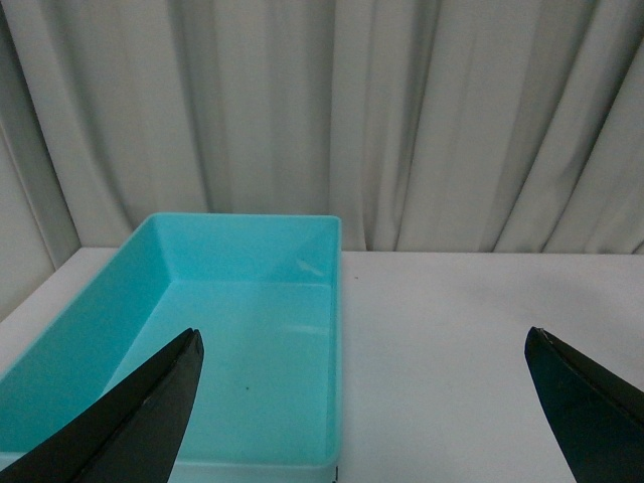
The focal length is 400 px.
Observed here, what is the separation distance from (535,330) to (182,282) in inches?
20.35

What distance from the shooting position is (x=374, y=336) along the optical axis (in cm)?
47.1

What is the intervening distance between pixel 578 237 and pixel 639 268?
9.6cm

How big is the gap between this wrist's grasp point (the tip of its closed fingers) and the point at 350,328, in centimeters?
38.9

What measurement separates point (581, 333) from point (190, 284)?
502 mm

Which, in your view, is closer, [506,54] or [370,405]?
[370,405]

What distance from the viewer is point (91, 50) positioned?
469 millimetres

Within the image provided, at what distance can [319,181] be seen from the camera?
0.569 meters

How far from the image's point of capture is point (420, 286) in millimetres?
557

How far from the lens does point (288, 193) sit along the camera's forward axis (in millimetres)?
574

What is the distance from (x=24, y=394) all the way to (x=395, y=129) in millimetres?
469

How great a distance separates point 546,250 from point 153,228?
23.05 inches

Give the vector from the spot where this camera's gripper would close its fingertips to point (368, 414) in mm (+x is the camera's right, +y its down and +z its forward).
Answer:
(36, 137, 279)

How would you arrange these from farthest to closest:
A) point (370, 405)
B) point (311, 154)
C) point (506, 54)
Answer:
point (311, 154), point (506, 54), point (370, 405)

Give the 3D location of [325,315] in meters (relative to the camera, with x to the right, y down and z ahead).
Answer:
(0.005, 0.084, 0.496)

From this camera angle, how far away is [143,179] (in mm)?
564

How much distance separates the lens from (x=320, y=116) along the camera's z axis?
1.696 feet

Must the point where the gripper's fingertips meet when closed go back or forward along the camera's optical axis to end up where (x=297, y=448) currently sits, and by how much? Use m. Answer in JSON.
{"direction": "forward", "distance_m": 0.246}

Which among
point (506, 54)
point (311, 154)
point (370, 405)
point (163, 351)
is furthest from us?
point (311, 154)

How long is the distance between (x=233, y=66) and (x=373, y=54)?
0.164m

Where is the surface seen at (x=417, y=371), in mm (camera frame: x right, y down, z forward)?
(101, 132, 426)

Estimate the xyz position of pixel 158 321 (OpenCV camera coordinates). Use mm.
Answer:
(-197, 90, 484)

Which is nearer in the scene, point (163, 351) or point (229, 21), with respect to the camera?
point (163, 351)

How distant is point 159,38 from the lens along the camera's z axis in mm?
448

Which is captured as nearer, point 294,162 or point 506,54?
point 506,54

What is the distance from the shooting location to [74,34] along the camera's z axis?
1.510 ft

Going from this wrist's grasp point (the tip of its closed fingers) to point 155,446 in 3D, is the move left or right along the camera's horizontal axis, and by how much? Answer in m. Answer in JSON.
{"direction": "left", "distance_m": 0.042}
